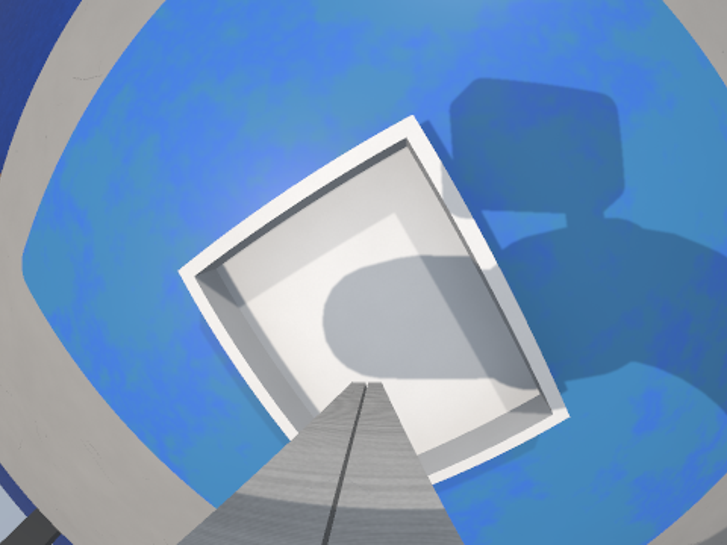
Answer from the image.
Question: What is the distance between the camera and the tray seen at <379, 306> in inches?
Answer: 5.5 inches

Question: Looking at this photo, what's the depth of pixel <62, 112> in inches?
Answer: 5.9 inches

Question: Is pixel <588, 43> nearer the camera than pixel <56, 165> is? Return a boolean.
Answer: true

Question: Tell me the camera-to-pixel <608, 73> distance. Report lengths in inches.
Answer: 4.5 inches

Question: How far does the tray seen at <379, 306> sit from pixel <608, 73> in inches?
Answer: 5.6 inches

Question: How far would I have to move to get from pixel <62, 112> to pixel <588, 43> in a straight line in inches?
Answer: 11.0 inches

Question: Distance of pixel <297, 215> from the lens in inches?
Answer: 5.5 inches

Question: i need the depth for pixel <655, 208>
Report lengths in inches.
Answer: 4.7 inches

